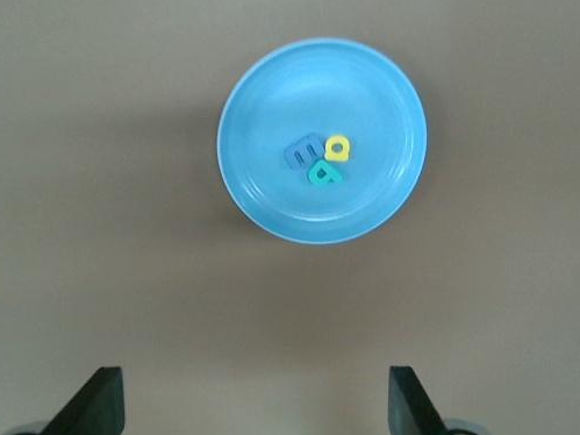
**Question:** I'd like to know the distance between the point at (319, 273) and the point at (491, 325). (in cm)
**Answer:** 22

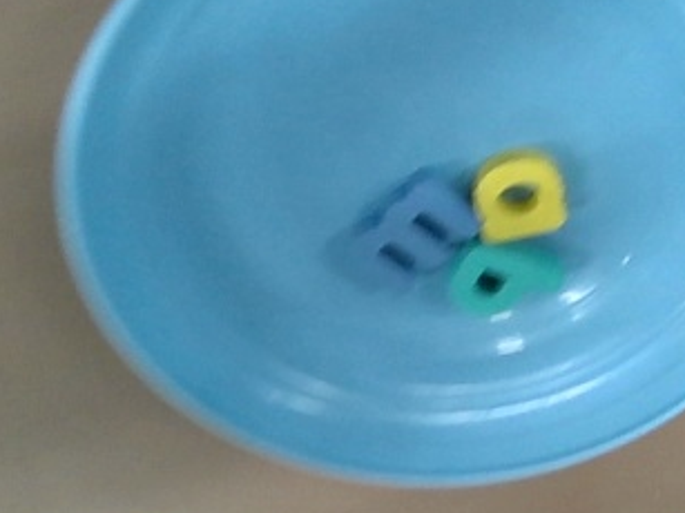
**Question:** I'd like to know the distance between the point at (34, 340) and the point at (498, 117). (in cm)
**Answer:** 16

